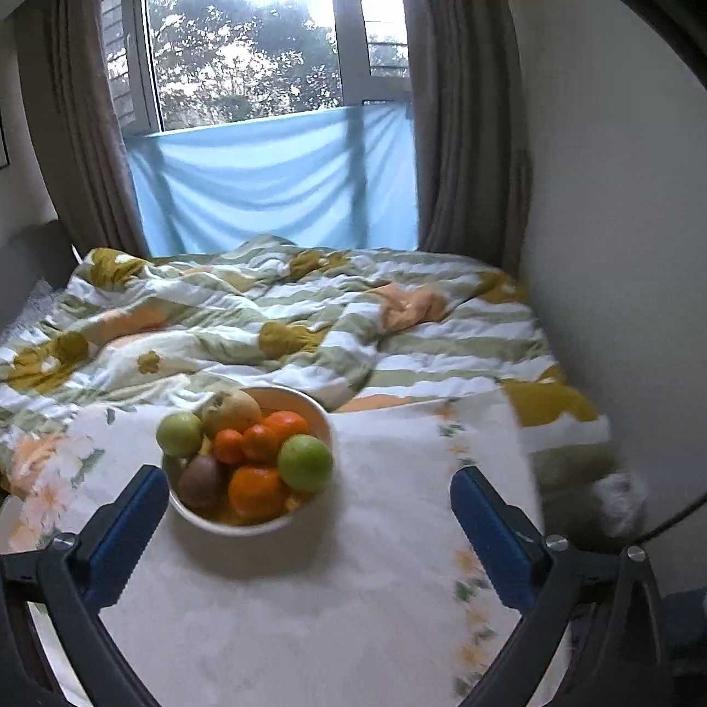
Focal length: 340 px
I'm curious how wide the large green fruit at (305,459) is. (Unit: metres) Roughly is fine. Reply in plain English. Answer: The large green fruit at (305,459) is approximately 0.05 m in width.
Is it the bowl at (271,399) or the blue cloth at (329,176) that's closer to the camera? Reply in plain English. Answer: Between the bowl at (271,399) and the blue cloth at (329,176), the one that comes first in depth is the bowl.
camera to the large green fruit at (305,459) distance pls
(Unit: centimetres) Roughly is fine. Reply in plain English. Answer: The large green fruit at (305,459) sits 30 cm from the camera.
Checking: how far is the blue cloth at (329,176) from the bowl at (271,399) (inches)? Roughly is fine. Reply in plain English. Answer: The vector from the blue cloth at (329,176) to the bowl at (271,399) has a length of 49 in.
